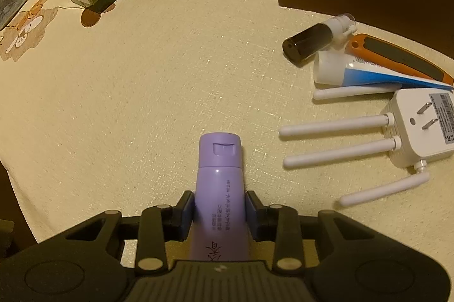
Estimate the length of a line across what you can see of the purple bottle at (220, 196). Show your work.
True size ≈ 2.9 cm
Endpoints: (195, 196), (243, 196)
Apparent size = 243 - 195 = 48 px
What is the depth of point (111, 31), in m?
0.255
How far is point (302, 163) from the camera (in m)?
0.164
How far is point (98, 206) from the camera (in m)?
0.179
